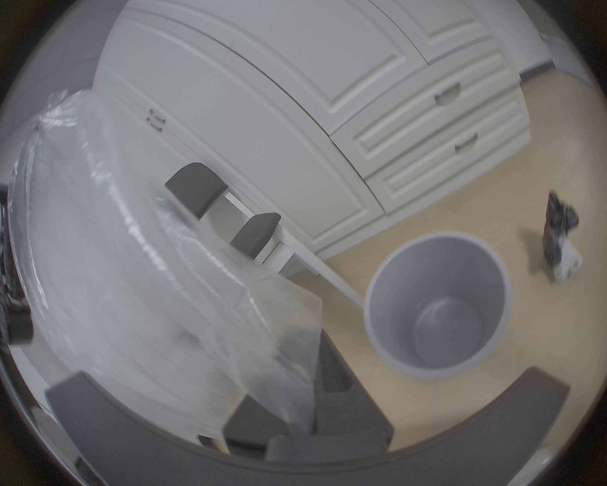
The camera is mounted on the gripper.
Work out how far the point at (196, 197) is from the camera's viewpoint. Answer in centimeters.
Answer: 54.2 cm
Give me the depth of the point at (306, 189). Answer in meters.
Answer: 0.600 m
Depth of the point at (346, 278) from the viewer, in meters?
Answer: 0.673 m
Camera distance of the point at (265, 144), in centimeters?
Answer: 50.1 cm
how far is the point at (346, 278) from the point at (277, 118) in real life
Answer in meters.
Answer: 0.648 m
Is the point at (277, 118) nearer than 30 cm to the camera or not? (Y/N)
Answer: N
